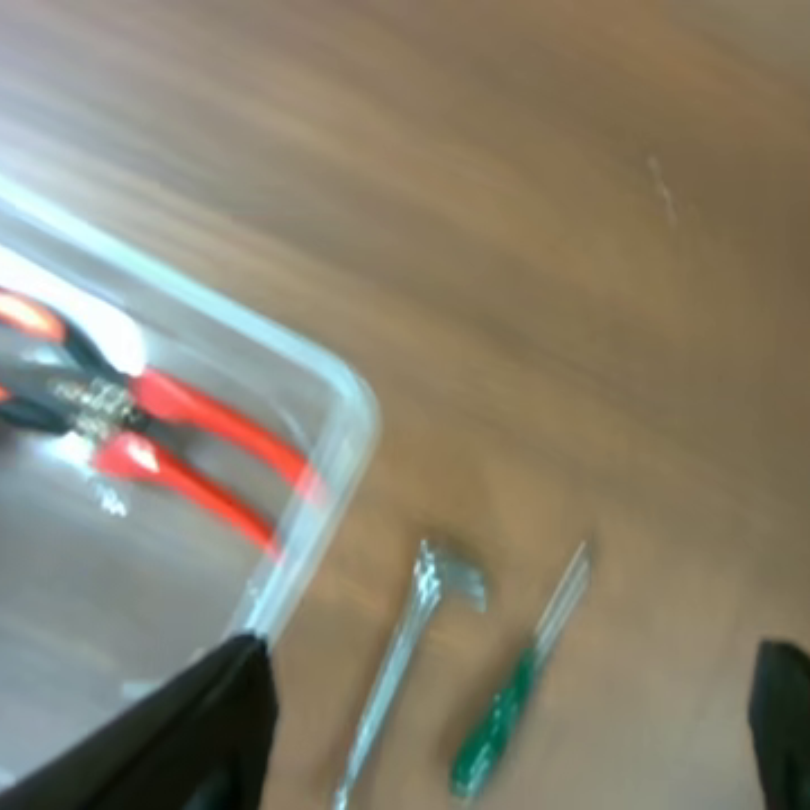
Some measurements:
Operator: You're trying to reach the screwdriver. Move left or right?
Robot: Left.
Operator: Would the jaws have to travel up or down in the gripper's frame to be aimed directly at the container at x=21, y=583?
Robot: Down.
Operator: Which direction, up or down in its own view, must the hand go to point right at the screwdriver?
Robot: Down.
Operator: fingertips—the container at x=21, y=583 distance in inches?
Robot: 12.8 inches.
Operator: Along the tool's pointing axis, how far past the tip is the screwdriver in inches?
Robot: 7.2 inches.
